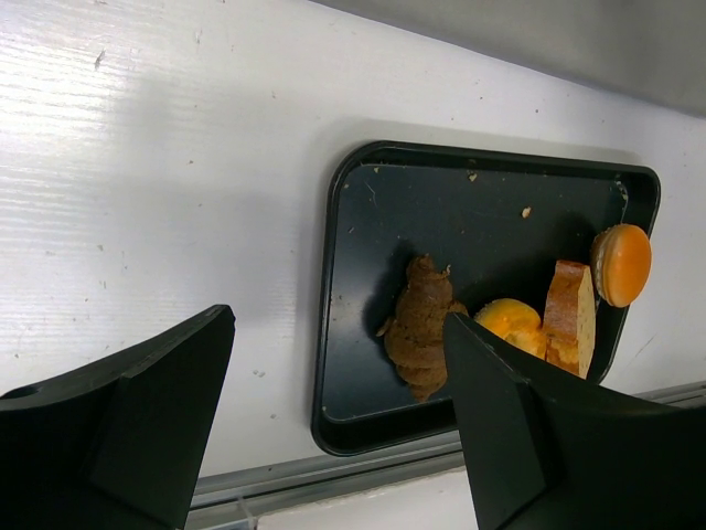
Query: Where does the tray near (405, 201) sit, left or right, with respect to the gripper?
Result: right
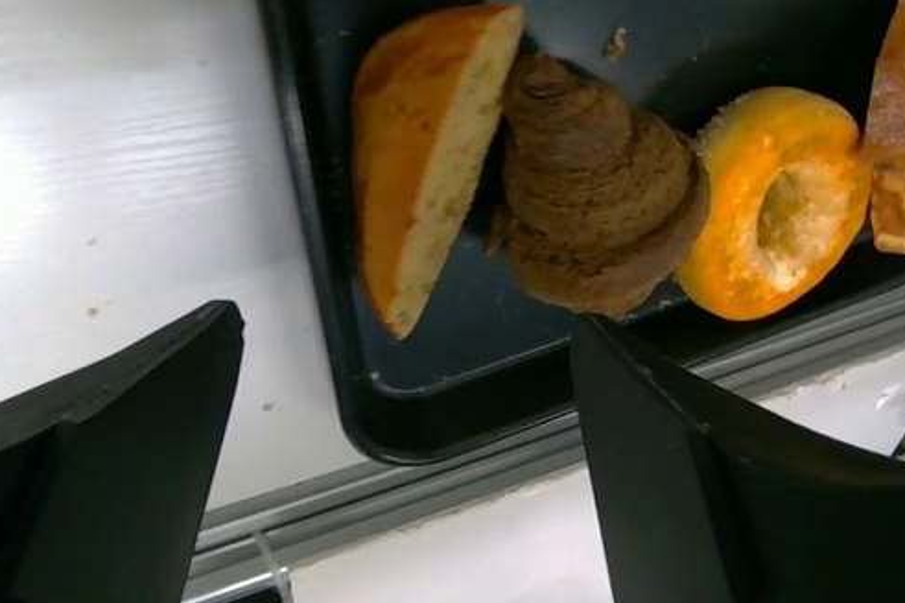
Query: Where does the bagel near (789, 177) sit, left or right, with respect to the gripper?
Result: right
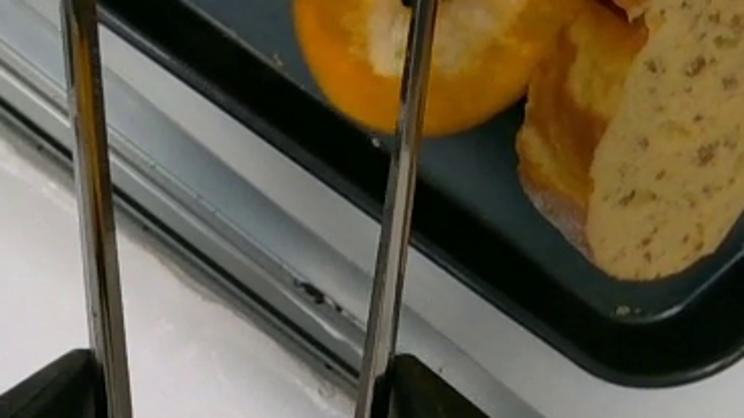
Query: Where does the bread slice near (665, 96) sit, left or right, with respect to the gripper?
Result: right
